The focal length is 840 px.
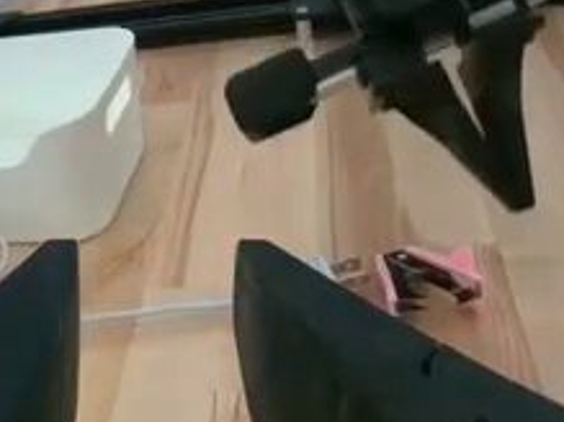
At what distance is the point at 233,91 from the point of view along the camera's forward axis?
364 millimetres

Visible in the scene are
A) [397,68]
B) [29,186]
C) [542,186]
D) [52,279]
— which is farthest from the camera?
[542,186]

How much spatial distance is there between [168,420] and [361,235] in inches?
6.06

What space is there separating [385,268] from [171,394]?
123 mm

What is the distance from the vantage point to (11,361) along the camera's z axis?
0.069 metres

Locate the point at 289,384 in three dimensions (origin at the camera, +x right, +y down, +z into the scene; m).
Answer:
(0.000, 0.018, 0.090)

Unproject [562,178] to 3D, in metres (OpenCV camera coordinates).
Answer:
(0.145, -0.019, 0.493)

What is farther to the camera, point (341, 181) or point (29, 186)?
point (341, 181)

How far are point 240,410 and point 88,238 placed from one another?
16.1cm

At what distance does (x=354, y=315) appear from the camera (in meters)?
0.087

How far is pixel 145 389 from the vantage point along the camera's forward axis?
1.254 feet

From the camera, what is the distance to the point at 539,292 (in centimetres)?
42.0

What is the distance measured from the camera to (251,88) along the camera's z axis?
362mm

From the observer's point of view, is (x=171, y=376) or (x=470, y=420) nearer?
(x=470, y=420)

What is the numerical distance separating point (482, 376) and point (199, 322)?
0.347 m

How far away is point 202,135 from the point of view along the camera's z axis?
1.874 feet

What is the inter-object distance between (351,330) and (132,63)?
0.454m

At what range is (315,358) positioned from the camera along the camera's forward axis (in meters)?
0.083

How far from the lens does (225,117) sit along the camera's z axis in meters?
0.590

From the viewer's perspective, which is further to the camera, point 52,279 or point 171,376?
point 171,376

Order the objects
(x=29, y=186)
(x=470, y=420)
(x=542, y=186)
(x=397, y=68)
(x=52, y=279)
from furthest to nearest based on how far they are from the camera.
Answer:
(x=542, y=186)
(x=29, y=186)
(x=397, y=68)
(x=52, y=279)
(x=470, y=420)

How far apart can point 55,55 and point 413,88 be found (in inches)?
10.85

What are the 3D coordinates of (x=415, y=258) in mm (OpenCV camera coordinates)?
(61, 22, 429)
